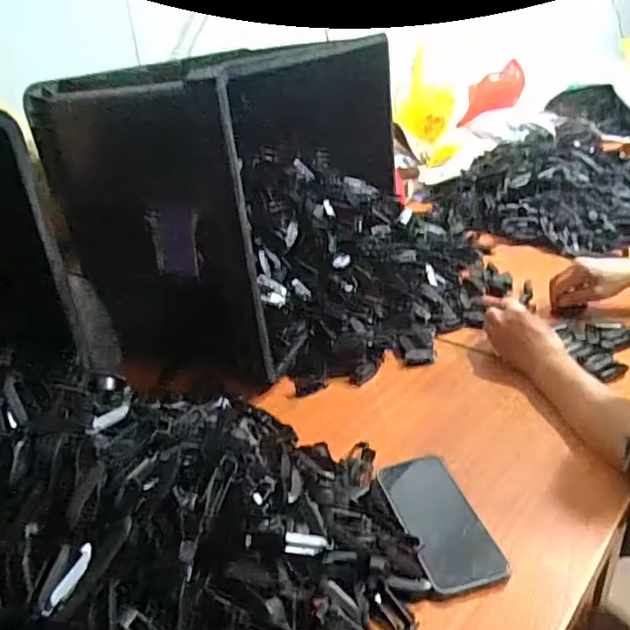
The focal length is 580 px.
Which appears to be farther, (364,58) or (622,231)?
(622,231)

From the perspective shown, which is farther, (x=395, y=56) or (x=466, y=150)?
(x=395, y=56)

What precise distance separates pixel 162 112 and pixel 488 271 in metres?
0.633

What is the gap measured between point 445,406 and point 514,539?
0.733 ft

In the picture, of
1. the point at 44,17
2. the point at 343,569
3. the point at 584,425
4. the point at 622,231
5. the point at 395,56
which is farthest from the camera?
the point at 395,56

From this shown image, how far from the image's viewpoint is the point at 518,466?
0.643 meters

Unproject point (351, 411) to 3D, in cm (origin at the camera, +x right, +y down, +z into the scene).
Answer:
(4.9, 12.7, 76.6)

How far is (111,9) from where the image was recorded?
1.103 m

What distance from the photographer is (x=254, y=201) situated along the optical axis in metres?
0.956

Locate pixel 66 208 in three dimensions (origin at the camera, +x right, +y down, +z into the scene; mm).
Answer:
(-354, -152, 827)

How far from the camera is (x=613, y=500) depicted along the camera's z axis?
0.593 meters

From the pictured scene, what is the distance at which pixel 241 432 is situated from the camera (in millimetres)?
595

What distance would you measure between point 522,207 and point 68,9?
965 mm

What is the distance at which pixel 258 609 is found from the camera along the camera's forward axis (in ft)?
1.502

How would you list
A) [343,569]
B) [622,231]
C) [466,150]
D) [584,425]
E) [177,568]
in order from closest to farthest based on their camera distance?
[177,568] < [343,569] < [584,425] < [622,231] < [466,150]

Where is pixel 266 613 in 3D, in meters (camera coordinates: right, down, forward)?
(-0.038, 0.235, 0.456)

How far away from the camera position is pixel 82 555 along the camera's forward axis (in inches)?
16.39

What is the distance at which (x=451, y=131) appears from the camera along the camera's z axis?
5.983ft

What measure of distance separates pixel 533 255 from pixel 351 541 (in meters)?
0.806

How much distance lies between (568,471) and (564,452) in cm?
2.6

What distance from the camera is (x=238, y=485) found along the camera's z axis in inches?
19.98

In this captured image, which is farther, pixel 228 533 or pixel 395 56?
pixel 395 56

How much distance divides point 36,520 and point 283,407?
0.380m
